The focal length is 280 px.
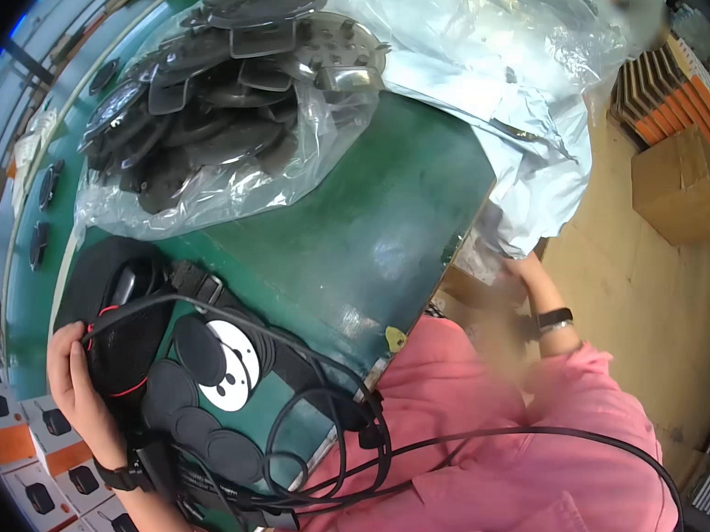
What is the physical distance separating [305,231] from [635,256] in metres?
1.556

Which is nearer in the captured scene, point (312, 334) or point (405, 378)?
point (312, 334)

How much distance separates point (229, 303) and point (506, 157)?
0.264m

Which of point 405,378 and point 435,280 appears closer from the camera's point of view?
point 435,280

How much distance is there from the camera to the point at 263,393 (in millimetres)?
199

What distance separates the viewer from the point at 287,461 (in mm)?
170

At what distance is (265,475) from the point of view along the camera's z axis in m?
0.163

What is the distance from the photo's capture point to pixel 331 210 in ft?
0.718

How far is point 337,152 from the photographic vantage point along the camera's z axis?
216 mm

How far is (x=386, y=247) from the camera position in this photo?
0.211m

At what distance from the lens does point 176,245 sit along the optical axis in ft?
0.723

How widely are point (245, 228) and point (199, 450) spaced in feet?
0.689

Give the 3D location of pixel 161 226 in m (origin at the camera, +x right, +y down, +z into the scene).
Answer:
(-0.176, -0.035, 0.211)

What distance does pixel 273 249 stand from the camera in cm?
21.8

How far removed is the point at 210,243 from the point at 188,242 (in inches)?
0.95

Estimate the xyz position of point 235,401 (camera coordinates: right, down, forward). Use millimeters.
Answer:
(-98, 108, 195)

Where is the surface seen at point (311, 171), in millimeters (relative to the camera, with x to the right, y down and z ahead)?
(-34, -73, 208)

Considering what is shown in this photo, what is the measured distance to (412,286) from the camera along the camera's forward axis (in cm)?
20.6

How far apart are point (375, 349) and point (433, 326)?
0.200 meters

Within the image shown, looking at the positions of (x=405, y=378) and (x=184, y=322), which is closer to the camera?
(x=184, y=322)

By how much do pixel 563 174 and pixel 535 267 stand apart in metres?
0.155
